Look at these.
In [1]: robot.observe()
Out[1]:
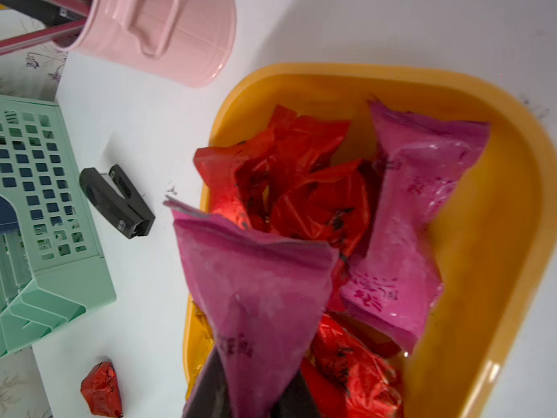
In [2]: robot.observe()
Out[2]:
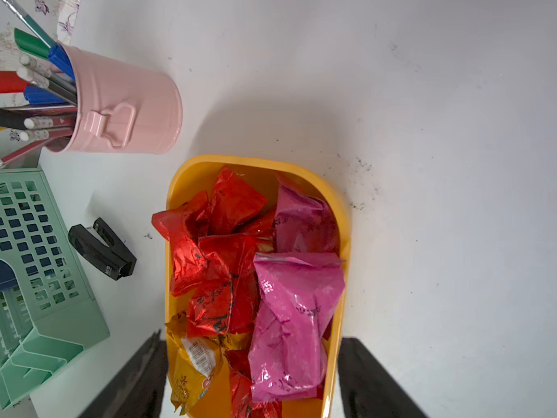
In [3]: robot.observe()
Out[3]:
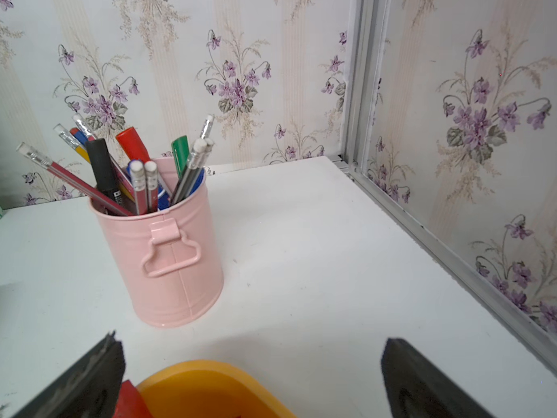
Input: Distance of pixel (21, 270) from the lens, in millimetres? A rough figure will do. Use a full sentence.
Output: The camera sees pixel (21, 270) at a depth of 282mm.
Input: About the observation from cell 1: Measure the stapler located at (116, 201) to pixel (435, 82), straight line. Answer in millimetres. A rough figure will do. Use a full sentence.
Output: Measured in 3D, the distance from the stapler located at (116, 201) to pixel (435, 82) is 308mm.
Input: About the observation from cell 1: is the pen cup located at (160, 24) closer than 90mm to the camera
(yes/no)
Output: No.
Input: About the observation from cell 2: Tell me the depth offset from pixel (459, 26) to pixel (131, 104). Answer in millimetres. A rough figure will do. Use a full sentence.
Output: The offset in depth of pixel (131, 104) relative to pixel (459, 26) is 44mm.
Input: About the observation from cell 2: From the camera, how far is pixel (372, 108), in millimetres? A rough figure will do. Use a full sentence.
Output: The distance between the lens and pixel (372, 108) is 218mm.
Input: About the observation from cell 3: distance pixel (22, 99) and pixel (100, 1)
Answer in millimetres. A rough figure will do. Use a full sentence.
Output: The Euclidean distance from pixel (22, 99) to pixel (100, 1) measures 177mm.
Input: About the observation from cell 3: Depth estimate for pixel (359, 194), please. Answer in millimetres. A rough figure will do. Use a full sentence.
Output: Measured from the camera, pixel (359, 194) is 408mm away.
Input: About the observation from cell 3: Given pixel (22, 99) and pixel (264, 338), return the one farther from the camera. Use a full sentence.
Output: Of pixel (22, 99) and pixel (264, 338), the one with the larger depth is pixel (22, 99).
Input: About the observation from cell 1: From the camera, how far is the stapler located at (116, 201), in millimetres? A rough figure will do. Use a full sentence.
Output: The stapler located at (116, 201) has a depth from the camera of 292mm.
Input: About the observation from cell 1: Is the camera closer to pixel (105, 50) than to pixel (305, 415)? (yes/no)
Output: No.
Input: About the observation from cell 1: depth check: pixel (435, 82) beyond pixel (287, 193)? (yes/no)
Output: No.
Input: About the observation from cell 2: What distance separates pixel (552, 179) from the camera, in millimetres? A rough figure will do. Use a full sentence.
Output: The image puts pixel (552, 179) at a depth of 186mm.
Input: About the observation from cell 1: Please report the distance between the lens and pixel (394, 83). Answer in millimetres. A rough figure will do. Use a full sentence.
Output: From the lens, pixel (394, 83) is about 119mm away.
